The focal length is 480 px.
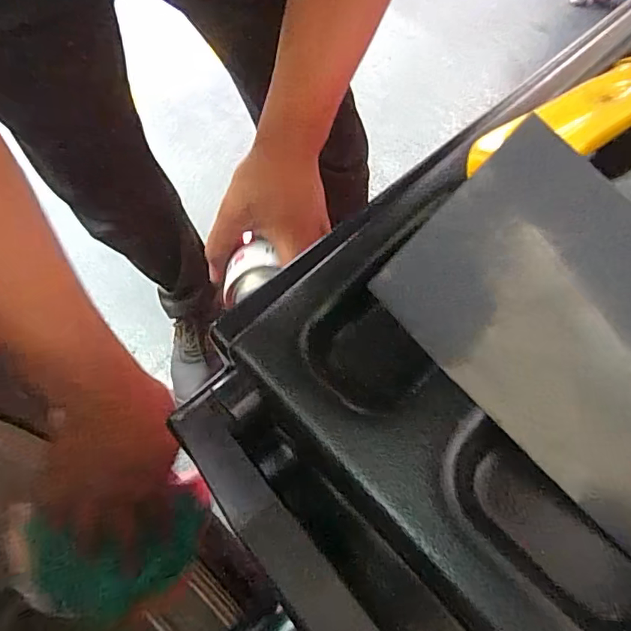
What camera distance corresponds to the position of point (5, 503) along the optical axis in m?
0.365

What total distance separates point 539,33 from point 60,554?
5.557 feet

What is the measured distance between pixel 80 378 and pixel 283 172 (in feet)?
0.677

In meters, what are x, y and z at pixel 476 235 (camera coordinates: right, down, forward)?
(0.046, -0.023, 0.131)

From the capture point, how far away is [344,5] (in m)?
0.350

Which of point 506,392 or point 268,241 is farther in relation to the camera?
point 268,241

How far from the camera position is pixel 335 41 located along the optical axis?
0.361 m

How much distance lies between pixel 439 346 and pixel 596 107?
135 mm

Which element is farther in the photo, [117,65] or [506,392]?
[117,65]

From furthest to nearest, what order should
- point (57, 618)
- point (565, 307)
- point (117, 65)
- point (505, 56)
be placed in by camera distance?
point (505, 56) > point (117, 65) > point (57, 618) > point (565, 307)

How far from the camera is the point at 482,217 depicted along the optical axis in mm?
129

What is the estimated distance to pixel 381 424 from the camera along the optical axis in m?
0.148

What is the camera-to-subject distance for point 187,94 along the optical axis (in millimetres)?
1248

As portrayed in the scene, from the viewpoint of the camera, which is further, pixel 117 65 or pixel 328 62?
pixel 117 65

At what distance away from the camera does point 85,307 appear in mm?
313

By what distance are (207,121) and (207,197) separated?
19.4cm

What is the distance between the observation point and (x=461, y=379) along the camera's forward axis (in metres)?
0.141

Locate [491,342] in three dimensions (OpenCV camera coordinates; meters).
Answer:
(0.052, 0.008, 0.135)

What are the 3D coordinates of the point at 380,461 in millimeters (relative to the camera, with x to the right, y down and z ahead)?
(21, 44, 146)

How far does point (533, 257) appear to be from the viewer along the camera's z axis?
12.6 cm

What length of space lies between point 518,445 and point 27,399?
37.6 cm

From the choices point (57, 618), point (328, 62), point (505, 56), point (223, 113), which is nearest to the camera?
point (328, 62)

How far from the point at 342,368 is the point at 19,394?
0.321 m
